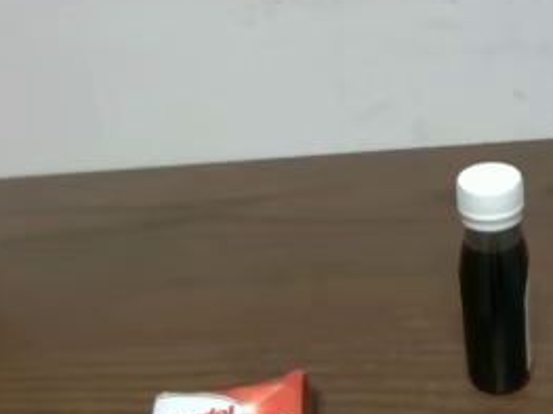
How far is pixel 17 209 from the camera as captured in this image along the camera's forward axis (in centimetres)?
67.0

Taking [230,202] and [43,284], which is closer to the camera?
[43,284]

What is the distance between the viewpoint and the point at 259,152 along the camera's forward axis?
2.176 ft

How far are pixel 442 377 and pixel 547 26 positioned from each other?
13.22 inches

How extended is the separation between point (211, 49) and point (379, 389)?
1.233ft

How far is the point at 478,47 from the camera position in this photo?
563 millimetres

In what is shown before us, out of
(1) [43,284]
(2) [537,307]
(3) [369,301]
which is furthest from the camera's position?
(1) [43,284]

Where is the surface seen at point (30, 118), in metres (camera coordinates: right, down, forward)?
(-0.222, -0.081, 0.710)

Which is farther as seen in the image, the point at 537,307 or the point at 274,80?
the point at 274,80

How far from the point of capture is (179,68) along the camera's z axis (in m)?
0.645

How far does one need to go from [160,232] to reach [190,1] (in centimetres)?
19.8

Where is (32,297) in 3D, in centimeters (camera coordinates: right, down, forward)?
(-16.4, 6.4, 52.1)

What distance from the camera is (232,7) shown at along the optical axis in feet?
1.988

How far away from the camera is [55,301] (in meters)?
0.508

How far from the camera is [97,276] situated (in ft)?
1.727

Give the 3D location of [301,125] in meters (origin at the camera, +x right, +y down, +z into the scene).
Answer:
(0.026, -0.074, 0.638)

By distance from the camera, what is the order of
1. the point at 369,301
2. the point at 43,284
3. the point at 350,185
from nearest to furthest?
the point at 369,301, the point at 43,284, the point at 350,185

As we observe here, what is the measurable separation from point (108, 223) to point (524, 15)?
0.382 metres

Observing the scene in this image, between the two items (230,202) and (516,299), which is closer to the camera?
(516,299)

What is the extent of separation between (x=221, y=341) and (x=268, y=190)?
205 mm

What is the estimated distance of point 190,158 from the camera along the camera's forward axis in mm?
685

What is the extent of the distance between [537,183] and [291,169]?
22.2cm

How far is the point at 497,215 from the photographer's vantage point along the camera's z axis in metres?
0.288
